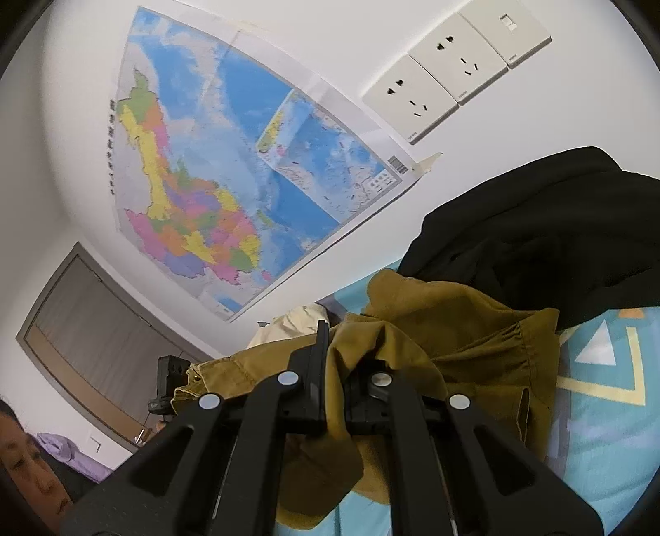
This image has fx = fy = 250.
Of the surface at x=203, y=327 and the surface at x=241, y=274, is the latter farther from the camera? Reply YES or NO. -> NO
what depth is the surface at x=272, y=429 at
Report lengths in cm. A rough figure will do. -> 6 cm
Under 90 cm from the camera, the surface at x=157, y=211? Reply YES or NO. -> YES
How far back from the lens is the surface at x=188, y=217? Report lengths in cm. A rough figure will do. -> 56 cm
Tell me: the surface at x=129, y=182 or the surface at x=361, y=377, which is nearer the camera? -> the surface at x=361, y=377
